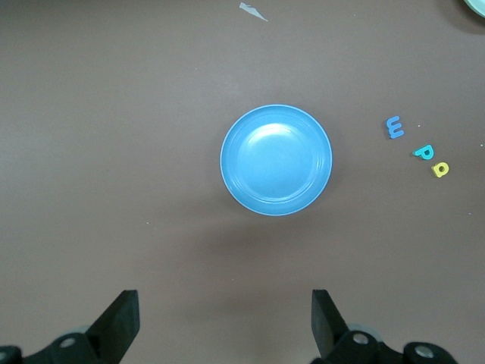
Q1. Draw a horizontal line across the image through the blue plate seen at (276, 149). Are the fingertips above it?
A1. no

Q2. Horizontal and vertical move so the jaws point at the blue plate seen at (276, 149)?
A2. 3 inches right / 4 inches up

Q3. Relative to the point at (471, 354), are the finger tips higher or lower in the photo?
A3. higher

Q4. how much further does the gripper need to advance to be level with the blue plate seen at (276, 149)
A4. 15 inches

